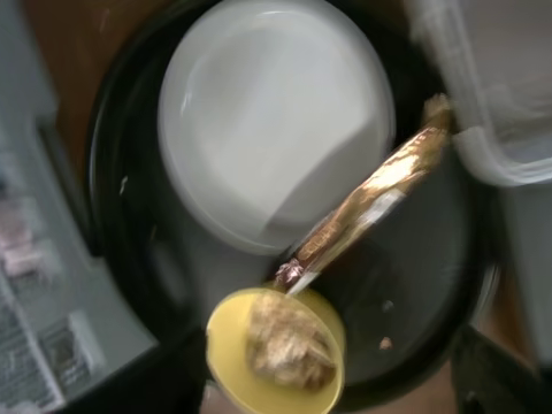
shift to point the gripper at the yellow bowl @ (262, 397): Left 5.7 cm; down 21.5 cm.
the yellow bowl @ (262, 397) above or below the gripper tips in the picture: Below.
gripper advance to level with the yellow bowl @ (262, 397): 15.3 cm.
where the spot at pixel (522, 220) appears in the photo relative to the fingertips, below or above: Above.
